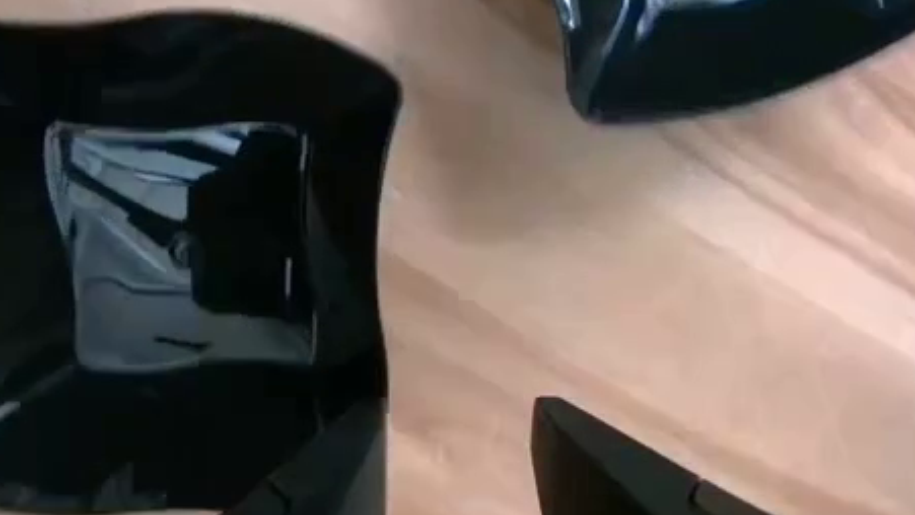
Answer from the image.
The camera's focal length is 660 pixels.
Q: In this camera frame, is the square black plate at (110, 266) above or below where the gripper is pointing, i.e. should it move up or down?
A: up
Q: left/right distance from the fingertips to the square black plate at (110, 266)
Use inches.
A: left 2.9 inches
Q: what's the forward distance to the square black plate at (110, 266) from the fingertips along the gripper's axis
Use inches.
A: 1.7 inches
